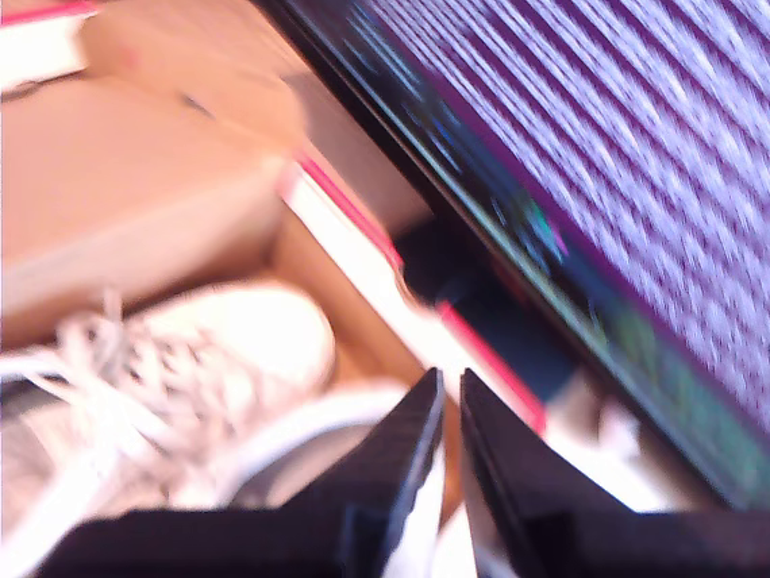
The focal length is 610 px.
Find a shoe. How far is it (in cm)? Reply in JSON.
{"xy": [133, 401], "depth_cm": 25.9}
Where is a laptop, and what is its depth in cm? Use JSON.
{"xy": [628, 106], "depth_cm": 28.8}
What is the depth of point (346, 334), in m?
0.397
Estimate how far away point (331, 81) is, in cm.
39.5
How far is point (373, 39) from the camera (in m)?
0.365
